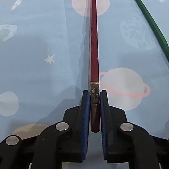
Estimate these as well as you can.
<question>Quick one: depth of point (68, 9)? No need to be exact.</question>
<answer>177 millimeters.</answer>
<question>Please tell me the depth of the dark red chopstick at (94, 28) as seen from the camera. No need to be exact.</question>
<answer>164 millimeters.</answer>
<question>What depth does the camera see point (92, 22) at? No need to be exact.</question>
<answer>167 millimeters.</answer>
<question>Distance from the dark red chopstick at (94, 28) to point (161, 19)? No need to be exact.</question>
<answer>90 millimeters.</answer>
<question>How far is point (131, 100) to point (167, 81)? No need to be exact.</question>
<answer>43 millimeters.</answer>
<question>Going by depth from the camera, is point (131, 100) the nearer one relative to point (25, 3)? (Y/N)</question>
<answer>Y.</answer>
